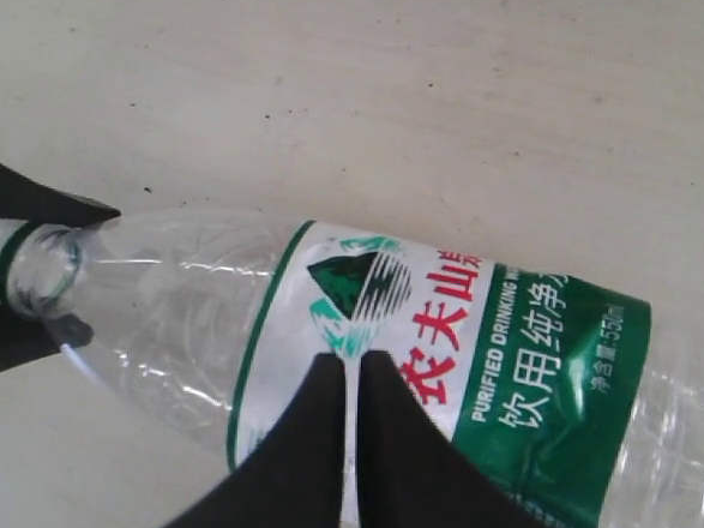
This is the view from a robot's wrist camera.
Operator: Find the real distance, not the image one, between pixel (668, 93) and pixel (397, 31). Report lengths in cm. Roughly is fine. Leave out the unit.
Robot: 9
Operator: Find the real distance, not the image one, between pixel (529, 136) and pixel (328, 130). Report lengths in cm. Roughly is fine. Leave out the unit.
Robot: 7
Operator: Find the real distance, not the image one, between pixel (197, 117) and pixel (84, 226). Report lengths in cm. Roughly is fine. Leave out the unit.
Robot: 7
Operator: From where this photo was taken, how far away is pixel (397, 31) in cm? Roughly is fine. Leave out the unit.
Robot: 22
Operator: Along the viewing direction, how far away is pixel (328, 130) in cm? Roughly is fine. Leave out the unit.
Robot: 22
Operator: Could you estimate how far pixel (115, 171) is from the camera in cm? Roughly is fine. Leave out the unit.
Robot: 24
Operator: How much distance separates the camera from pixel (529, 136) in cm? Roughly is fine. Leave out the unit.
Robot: 20
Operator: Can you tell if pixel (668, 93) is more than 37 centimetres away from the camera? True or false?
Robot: false
